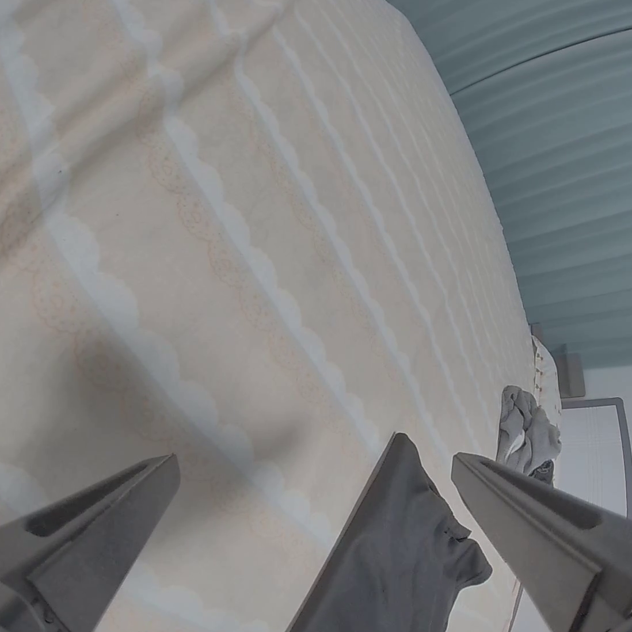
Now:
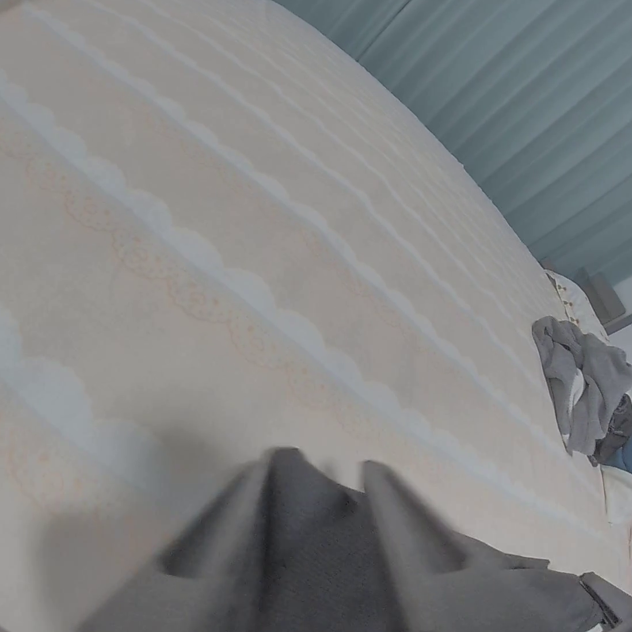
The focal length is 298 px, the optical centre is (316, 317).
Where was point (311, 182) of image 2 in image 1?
[427, 287]
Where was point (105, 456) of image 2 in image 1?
[366, 434]
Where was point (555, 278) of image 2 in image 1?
[537, 346]
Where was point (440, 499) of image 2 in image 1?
[436, 475]
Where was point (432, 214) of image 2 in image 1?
[472, 298]
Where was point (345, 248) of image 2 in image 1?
[433, 337]
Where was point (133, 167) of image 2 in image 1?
[372, 283]
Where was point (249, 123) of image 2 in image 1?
[408, 234]
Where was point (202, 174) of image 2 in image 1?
[393, 288]
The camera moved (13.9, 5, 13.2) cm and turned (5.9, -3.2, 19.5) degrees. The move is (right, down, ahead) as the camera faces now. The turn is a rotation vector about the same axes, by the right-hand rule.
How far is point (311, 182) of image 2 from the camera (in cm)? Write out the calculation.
Same point in image 1: (427, 287)
Lens distortion: too large to triangulate
Estimated depth ≈ 20.1 cm
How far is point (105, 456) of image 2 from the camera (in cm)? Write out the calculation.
Same point in image 1: (366, 434)
Lens distortion: too large to triangulate
Estimated depth ≈ 6.9 cm
